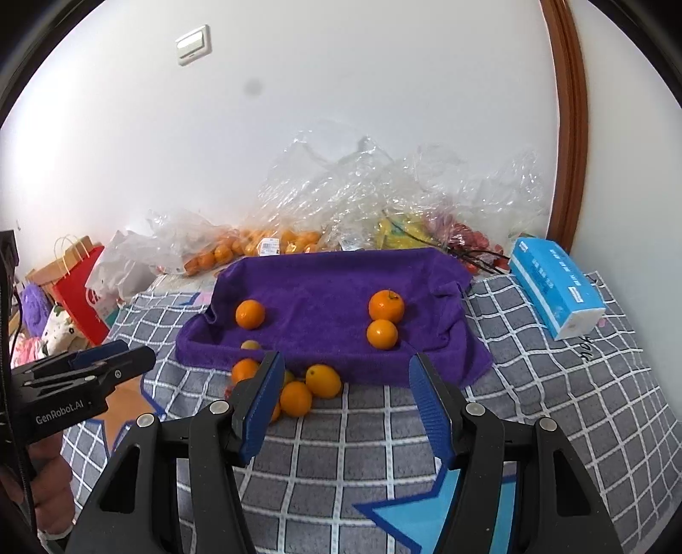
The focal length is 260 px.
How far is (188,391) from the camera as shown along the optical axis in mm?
265

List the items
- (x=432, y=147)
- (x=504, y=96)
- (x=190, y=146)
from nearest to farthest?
(x=432, y=147) < (x=504, y=96) < (x=190, y=146)

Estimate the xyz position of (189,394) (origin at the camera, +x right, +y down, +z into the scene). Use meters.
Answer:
(-0.190, 0.127, 0.260)

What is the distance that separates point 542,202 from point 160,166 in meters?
0.92

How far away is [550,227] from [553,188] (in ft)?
0.32

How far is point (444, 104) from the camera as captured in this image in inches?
15.00

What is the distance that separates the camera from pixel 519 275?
331mm

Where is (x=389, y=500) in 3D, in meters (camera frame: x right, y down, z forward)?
(0.035, 0.169, 0.160)

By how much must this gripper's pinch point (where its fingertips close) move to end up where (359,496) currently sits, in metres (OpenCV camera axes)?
(0.010, 0.133, 0.037)

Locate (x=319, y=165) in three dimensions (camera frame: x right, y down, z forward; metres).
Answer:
(-0.046, -0.222, 0.429)

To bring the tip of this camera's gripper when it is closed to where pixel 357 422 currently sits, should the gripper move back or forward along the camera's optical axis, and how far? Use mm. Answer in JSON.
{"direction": "forward", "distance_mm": 99}

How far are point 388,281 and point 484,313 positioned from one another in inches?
5.80

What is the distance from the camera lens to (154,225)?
0.37 metres

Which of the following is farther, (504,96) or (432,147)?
(504,96)

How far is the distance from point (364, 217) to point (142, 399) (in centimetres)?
44.9

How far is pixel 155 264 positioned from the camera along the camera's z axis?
1.206 feet

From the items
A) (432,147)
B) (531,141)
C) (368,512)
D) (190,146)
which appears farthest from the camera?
(190,146)

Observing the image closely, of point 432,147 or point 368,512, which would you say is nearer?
point 368,512

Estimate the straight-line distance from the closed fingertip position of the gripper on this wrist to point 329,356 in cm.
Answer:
12.9

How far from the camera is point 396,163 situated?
0.35 meters

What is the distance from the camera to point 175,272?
0.47 m

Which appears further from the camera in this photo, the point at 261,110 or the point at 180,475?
the point at 261,110

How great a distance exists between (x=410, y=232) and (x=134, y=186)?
2.353 feet

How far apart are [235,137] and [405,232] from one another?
397mm

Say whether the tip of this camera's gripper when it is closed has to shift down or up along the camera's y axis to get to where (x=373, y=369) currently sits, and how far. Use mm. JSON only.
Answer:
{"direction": "down", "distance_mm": 42}

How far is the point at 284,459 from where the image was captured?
200 millimetres

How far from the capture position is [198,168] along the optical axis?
1.594 ft
